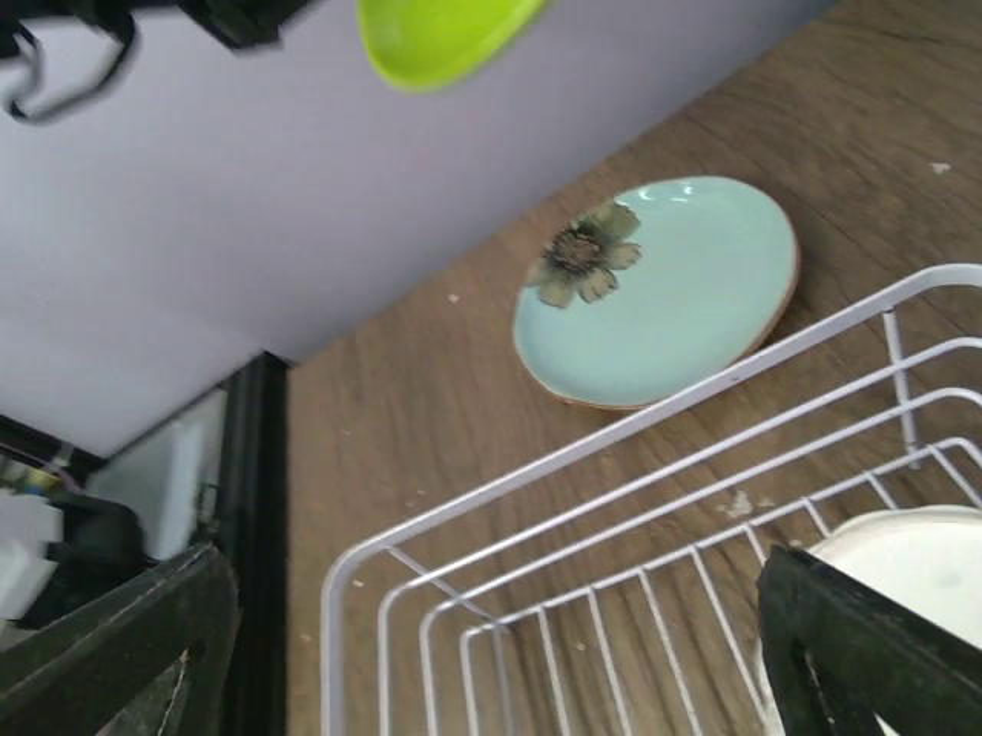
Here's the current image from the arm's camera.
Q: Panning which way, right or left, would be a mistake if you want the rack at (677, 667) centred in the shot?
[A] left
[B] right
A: A
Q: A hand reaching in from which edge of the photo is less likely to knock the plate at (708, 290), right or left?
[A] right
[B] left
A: B
